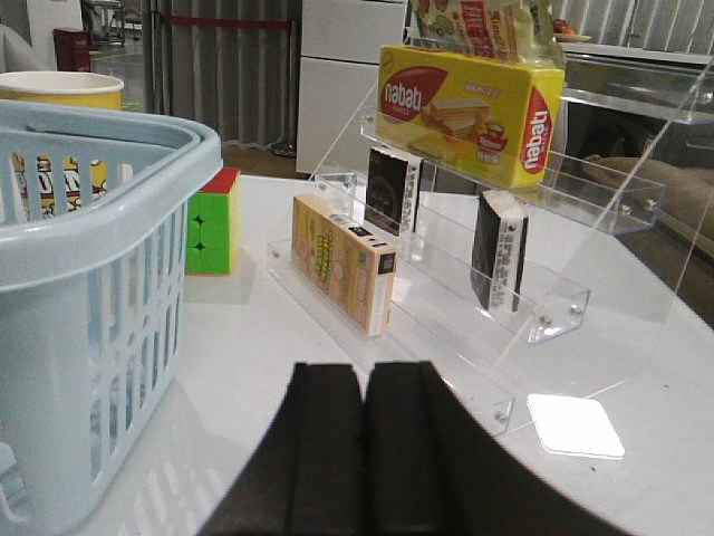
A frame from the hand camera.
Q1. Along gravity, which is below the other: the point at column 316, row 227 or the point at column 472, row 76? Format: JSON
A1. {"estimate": "point at column 316, row 227"}

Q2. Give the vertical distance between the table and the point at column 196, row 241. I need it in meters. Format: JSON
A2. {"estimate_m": 0.040}

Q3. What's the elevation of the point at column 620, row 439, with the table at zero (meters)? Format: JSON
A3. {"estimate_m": 0.000}

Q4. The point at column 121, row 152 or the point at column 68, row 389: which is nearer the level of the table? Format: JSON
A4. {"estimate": "point at column 68, row 389"}

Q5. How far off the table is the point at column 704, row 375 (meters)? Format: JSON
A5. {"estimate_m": 0.000}

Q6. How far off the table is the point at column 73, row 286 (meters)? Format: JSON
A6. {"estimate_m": 0.159}

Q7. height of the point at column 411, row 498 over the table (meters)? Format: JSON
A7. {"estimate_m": 0.209}

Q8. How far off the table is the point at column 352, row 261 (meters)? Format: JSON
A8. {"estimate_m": 0.067}

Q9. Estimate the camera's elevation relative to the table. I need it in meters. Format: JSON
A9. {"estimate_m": 0.270}

